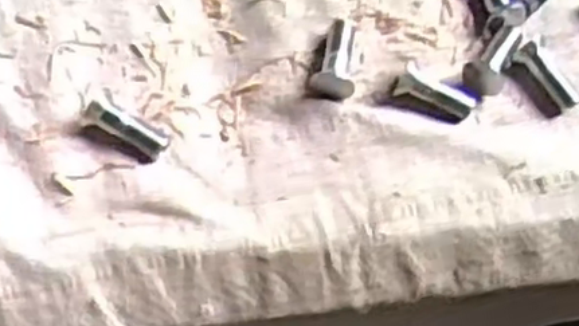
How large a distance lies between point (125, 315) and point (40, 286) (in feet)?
0.119

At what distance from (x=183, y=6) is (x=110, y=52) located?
4.1cm

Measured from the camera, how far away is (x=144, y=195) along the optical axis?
1.283 feet

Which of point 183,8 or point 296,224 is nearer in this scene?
point 296,224

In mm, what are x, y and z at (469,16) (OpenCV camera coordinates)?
(84, -69, 432)

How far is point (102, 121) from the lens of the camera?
0.397 meters

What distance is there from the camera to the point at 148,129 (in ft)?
1.297

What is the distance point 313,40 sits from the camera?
1.388 feet

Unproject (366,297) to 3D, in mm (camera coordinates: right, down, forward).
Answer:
(34, 59, 408)

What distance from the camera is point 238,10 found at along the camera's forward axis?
43.4 centimetres

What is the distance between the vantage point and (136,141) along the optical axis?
395 millimetres

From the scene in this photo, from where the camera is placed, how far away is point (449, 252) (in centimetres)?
40.4

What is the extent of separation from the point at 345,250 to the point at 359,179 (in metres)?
0.031

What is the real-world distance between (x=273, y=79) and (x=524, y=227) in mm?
129

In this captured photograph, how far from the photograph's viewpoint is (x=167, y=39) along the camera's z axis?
16.65 inches

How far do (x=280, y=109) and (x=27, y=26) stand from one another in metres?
0.118

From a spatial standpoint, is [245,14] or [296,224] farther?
[245,14]

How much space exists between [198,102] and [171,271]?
7.8 cm

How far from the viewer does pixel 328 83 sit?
40.5 centimetres

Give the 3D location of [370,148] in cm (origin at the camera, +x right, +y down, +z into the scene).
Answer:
(3.5, -0.6, 40.4)
